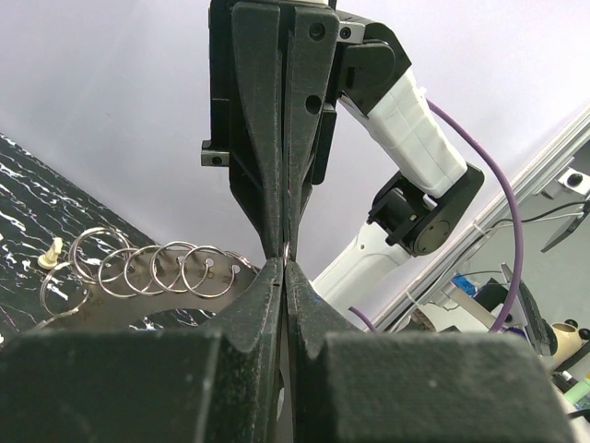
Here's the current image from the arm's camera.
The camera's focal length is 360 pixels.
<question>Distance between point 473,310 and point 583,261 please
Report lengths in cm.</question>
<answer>Taking depth into account, point 473,310 and point 583,261 are 310.6 cm apart.</answer>
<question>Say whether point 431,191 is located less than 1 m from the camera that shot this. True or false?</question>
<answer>true</answer>
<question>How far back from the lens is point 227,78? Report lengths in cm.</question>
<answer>The camera sees point 227,78 at a depth of 19.0 cm.</answer>
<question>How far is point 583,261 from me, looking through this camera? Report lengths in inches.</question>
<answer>The range from the camera to point 583,261 is 121.6 in.</answer>
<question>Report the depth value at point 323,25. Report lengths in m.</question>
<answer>Point 323,25 is at a depth of 0.169 m.</answer>
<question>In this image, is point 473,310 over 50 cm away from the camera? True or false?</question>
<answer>true</answer>
